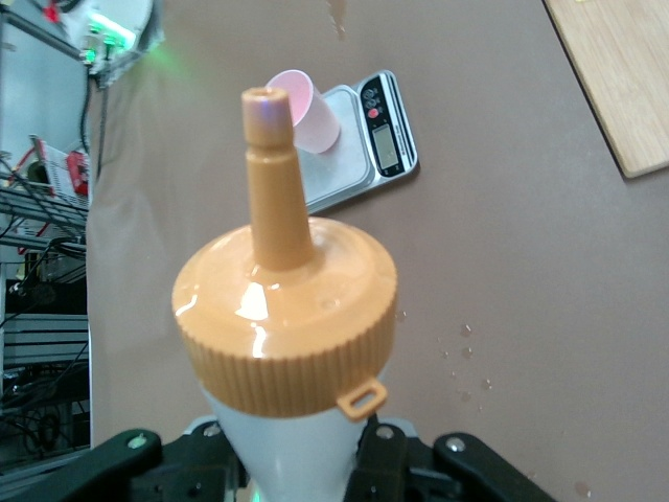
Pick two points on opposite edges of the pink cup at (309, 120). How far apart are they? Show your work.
Physical size ≈ 10.3 cm
Endpoints: (286, 71), (325, 151)
Size in pixels = √((325 − 286)² + (151 − 71)²) = 89 px
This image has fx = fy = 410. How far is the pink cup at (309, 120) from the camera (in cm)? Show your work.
Distance from the camera = focal length × physical size ÷ size in pixels = 410 × 10.3 ÷ 89 = 47.4 cm
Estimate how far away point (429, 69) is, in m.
0.503
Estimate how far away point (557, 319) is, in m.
0.391
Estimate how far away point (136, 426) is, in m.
0.668
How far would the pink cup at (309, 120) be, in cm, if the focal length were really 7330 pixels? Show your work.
Distance from the camera = focal length × physical size ÷ size in pixels = 7330 × 10.3 ÷ 89 = 848.3 cm
